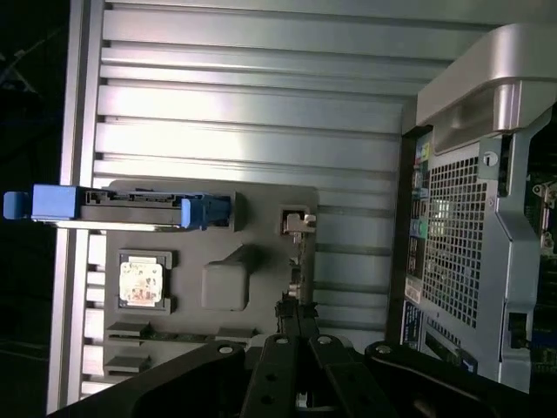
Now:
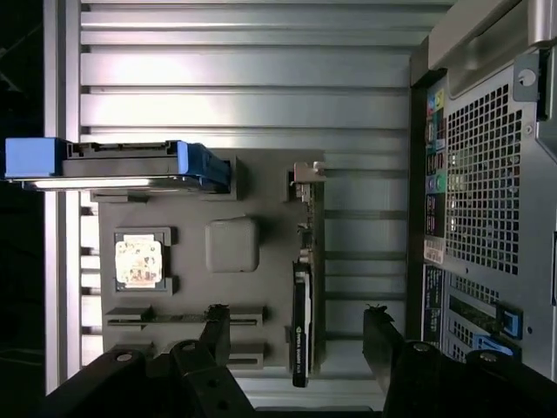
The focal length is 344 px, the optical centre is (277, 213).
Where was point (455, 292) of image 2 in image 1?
[431, 329]
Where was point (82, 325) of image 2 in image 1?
[84, 336]
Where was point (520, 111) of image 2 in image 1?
[485, 183]
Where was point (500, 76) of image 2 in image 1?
[474, 147]
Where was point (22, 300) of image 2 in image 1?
[24, 294]
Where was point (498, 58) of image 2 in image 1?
[475, 126]
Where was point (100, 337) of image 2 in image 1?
[101, 348]
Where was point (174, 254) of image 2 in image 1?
[174, 276]
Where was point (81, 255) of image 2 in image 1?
[88, 271]
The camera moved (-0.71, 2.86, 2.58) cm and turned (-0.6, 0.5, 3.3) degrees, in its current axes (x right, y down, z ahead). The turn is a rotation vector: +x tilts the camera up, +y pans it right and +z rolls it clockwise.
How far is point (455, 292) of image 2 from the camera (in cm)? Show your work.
In image 1: (431, 329)
Lens distortion: small
Without the rotation = (431, 329) rotated by (0.6, -0.5, -3.3) degrees = (433, 316)
Disparity in y = 316 − 292 = 24 px
Pixels from centre = 316 − 213 = 103 px
Depth = (focal length × move down − pixels from centre × move ahead) ÷ disparity = (344 × 2.86 − 103 × 2.58) ÷ 24 = (983.84 − 265.74) ÷ 24 = 718.1 ÷ 24 = 29.9 cm
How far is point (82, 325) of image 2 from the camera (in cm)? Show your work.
In image 1: (84, 336)
Lens distortion: small
Without the rotation = (84, 336) rotated by (0.6, -0.5, -3.3) degrees = (88, 344)
Disparity in y = 344 − 325 = 19 px
Pixels from centre = 344 − 213 = 131 px
Depth = (focal length × move down − pixels from centre × move ahead) ÷ disparity = (344 × 2.86 − 131 × 2.58) ÷ 19 = (983.84 − 337.98) ÷ 19 = 645.86 ÷ 19 = 34.0 cm
